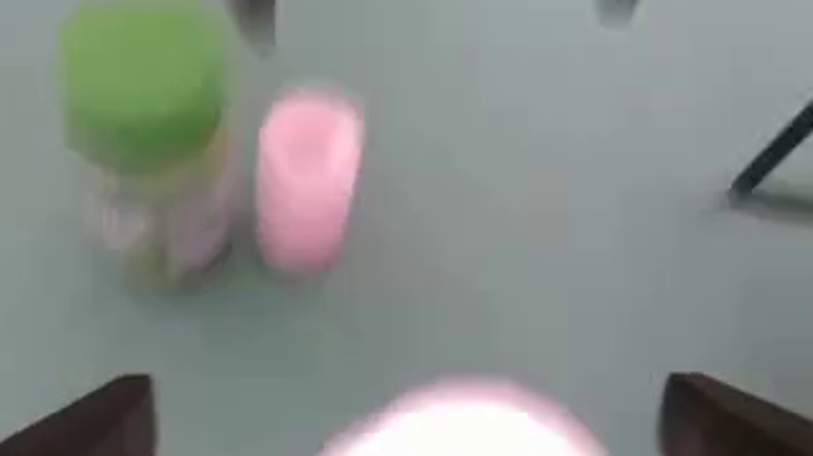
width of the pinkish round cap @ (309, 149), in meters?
roughly 0.032 m
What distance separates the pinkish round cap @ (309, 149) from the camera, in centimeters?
roughly 25.3 cm
